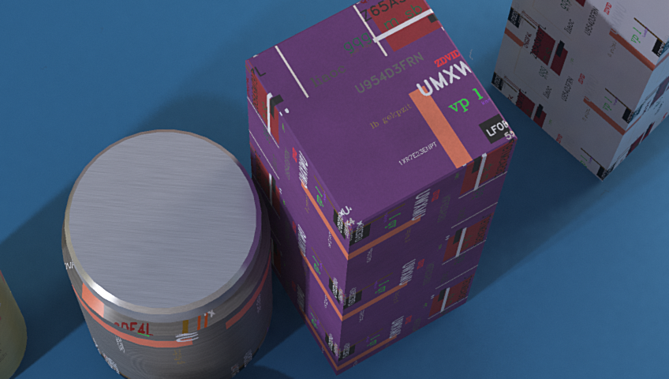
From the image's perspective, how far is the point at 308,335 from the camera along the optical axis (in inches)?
31.68

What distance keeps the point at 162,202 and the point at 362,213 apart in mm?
114

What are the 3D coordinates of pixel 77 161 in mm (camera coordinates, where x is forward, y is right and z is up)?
(832, -120, 13)

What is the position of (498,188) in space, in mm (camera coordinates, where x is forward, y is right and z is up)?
(671, 62, 0)

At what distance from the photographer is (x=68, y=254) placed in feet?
2.324

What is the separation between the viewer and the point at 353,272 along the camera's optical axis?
662 millimetres

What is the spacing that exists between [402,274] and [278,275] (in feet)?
0.378

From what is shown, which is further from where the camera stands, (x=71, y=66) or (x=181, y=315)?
(x=71, y=66)

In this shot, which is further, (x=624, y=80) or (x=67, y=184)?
(x=67, y=184)

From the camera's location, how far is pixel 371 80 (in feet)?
2.075

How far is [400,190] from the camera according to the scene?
61.8 cm

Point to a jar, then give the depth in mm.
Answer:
(170,257), 690 mm

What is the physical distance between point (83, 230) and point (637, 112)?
0.245 metres

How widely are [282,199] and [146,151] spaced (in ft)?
0.189

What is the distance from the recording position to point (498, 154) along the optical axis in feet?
2.071

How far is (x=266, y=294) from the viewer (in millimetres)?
747

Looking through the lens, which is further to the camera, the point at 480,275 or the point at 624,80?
the point at 480,275

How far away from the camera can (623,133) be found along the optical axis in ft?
2.558
